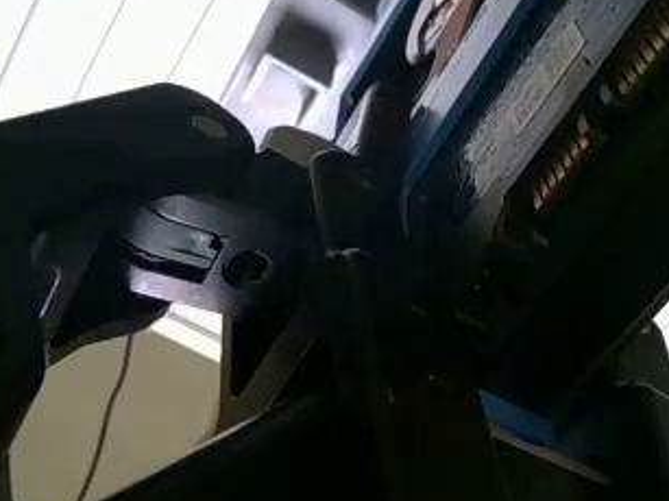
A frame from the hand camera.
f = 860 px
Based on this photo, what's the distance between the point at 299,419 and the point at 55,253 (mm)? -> 31mm.
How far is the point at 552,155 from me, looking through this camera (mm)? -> 97mm.
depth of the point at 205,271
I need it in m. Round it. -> 0.11m.
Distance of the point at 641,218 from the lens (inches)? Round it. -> 4in.
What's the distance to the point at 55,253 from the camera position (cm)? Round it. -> 9cm.
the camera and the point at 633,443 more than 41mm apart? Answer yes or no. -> Yes.
